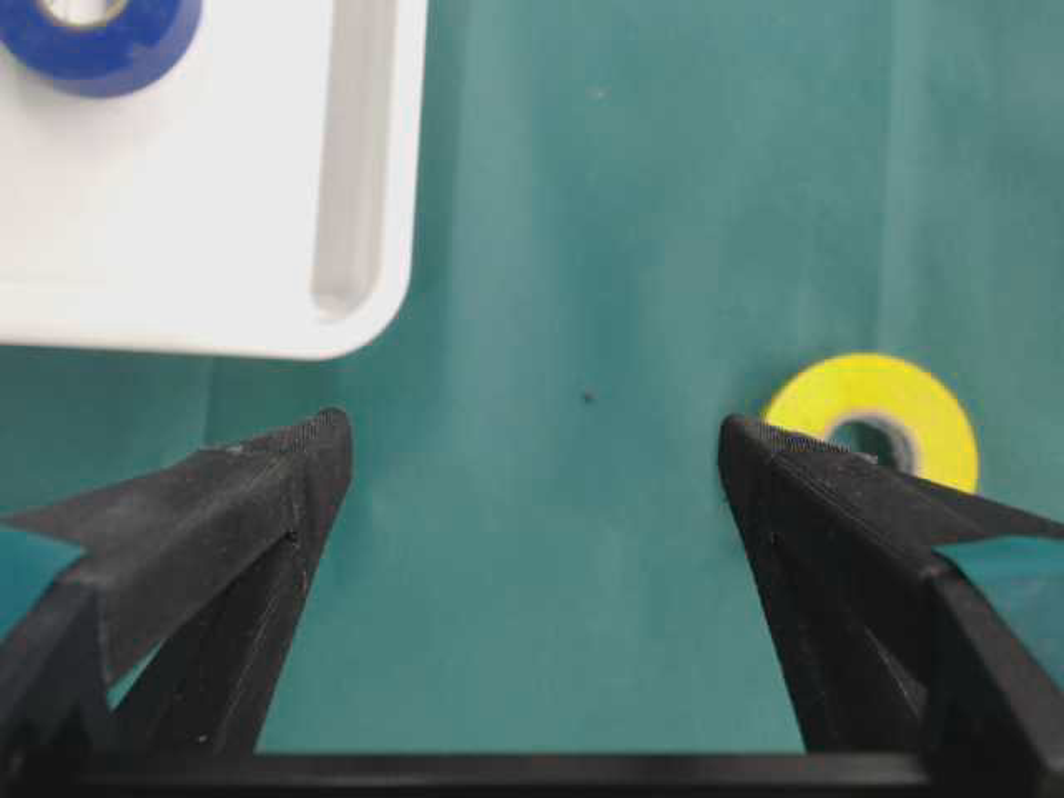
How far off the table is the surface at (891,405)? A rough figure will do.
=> Approx. 2 cm
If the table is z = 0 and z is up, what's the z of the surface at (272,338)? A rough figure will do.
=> Approx. 4 cm
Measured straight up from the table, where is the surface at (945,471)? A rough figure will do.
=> Approx. 2 cm
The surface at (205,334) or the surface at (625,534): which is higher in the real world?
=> The surface at (205,334)
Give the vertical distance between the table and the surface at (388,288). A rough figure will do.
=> Approx. 4 cm
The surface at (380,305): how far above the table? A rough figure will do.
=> Approx. 4 cm
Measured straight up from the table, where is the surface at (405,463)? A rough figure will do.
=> Approx. 0 cm
